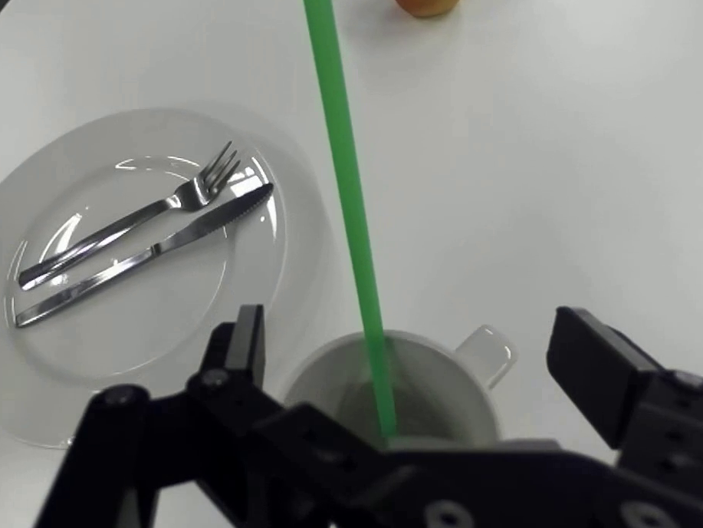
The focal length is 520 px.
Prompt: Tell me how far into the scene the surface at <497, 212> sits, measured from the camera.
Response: 34.3 cm

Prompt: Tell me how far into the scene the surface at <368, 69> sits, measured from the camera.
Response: 41.3 cm

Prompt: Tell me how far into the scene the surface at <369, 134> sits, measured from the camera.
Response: 38.4 cm

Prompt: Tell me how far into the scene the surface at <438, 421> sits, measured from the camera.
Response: 23.4 cm

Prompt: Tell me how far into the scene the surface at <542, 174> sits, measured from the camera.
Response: 35.1 cm

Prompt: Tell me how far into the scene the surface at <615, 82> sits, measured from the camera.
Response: 37.5 cm

